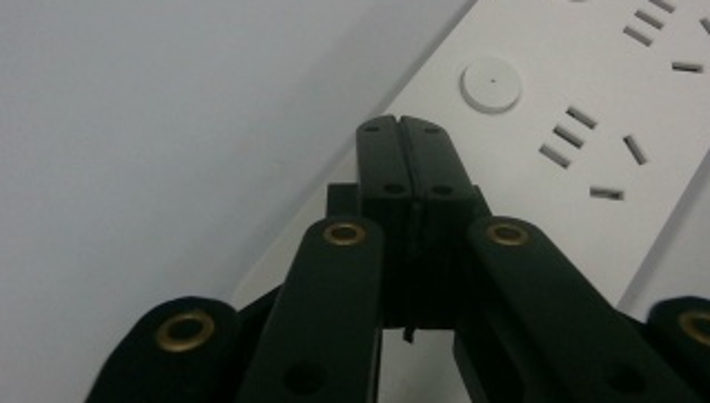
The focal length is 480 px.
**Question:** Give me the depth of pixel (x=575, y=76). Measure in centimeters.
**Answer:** 12 cm.

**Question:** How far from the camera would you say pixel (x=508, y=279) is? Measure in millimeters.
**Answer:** 67 mm.

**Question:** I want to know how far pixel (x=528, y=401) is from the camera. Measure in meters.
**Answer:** 0.06 m.

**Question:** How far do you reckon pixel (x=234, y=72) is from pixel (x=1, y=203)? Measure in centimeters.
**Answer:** 8 cm.

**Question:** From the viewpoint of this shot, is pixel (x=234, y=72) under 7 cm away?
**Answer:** No.

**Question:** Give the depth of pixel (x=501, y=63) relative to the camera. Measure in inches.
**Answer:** 5 in.

